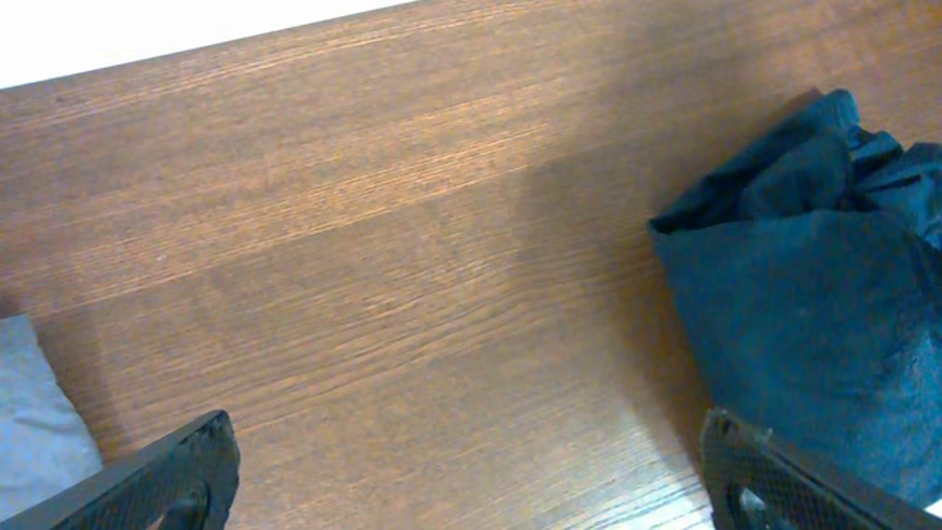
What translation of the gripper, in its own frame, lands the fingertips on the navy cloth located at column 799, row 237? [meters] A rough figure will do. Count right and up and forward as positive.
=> [0.20, -0.04, 0.19]
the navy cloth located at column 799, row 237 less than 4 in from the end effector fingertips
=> no
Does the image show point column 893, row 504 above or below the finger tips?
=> below
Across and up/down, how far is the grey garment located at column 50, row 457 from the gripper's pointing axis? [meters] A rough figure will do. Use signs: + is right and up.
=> [-0.22, -0.13]
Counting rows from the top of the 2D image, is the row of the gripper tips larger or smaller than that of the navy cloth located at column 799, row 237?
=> larger
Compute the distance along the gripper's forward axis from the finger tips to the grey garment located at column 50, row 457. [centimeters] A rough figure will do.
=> 11
